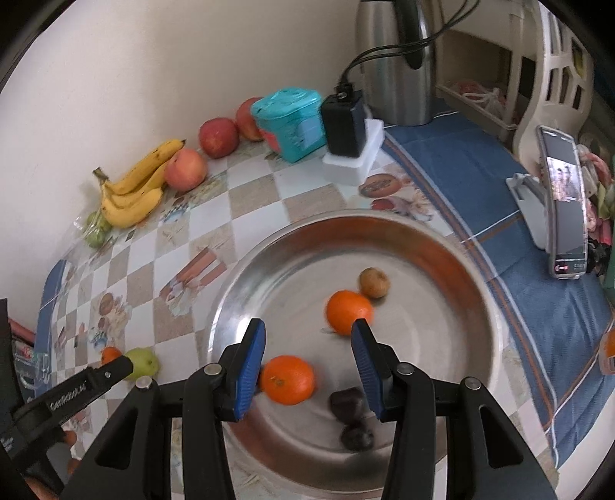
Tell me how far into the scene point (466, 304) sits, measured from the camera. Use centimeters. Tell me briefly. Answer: Maybe 15.6 cm.
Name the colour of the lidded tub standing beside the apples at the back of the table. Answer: Teal
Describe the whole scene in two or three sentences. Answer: A table with a checked, fruit-patterned covering holds a large round metal pan with two orange fruits, a small brown item and two dark items inside. Bananas, apples and a lidded tub sit towards the back, near a black adapter plugged into a white block. A phone on a stand is at the right over blue fabric, and black gripper fingers reach in from the bottom.
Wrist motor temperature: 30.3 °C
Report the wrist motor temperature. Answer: 30.3 °C
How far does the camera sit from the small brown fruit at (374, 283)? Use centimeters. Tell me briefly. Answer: Maybe 17.9 cm.
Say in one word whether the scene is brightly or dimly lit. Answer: Brightly
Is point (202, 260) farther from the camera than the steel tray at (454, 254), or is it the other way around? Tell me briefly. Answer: Probably point (202, 260).
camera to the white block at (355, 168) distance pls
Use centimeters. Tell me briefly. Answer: Roughly 24.1 cm from the viewpoint.
